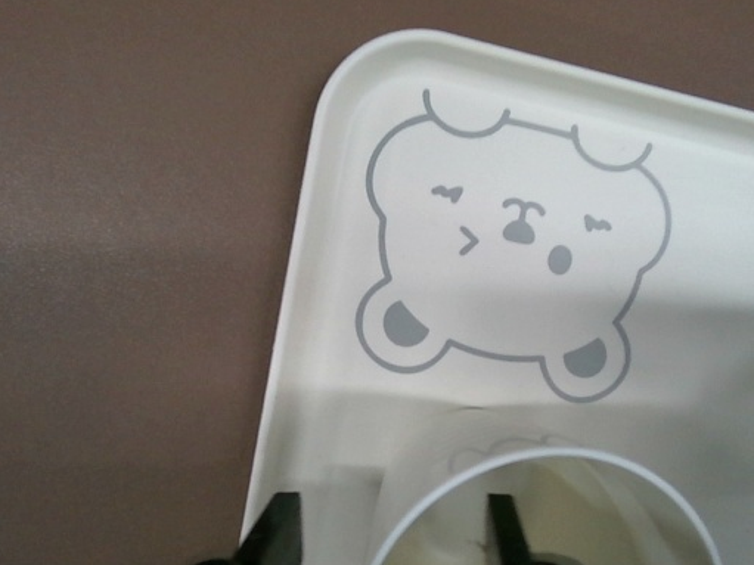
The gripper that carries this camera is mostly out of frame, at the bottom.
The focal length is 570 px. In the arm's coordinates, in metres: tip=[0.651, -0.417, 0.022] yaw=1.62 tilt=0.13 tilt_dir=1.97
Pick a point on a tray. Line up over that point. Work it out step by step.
Tray: pixel (641, 269)
Spot straight below the gripper: (387, 510)
Error right in the image ≈ 0.088 m
Error up in the image ≈ 0.079 m
Image right, in the arm's axes = (cos(yaw), sin(yaw)) = (cos(1.62), sin(1.62)) = (-0.049, 0.999)
Image up, in the arm's axes = (-sin(yaw), cos(yaw)) = (-0.999, -0.049)
Move = error right * image right + error up * image up = 0.088 * (-0.049, 0.999) + 0.079 * (-0.999, -0.049) = (-0.083, 0.084) m
New position = tip + move = (0.651, -0.417) + (-0.083, 0.084) = (0.568, -0.333) m
Distance to move = sqrt((-0.083)^2 + 0.084^2) = 0.118 m
Lined up to begin with (within 0.02 m)? 0.118 >= 0.02, so no
